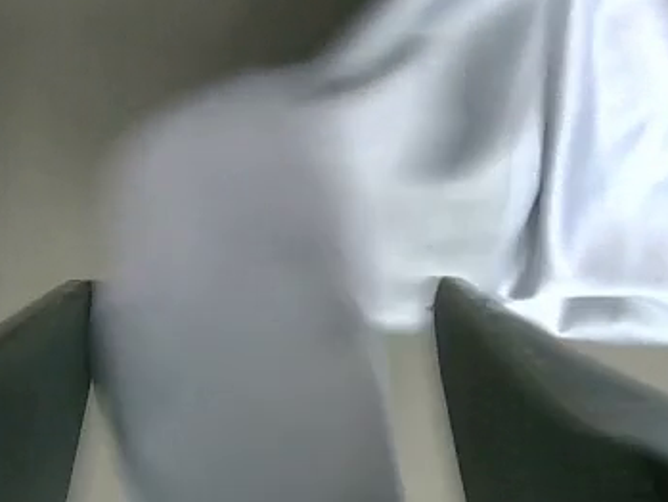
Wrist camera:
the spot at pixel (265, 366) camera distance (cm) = 13
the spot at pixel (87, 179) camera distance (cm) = 24
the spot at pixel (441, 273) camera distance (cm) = 32
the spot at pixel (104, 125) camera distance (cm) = 24
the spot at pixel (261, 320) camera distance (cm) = 14
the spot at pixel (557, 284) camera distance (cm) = 33
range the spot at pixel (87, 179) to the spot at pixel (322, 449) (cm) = 15
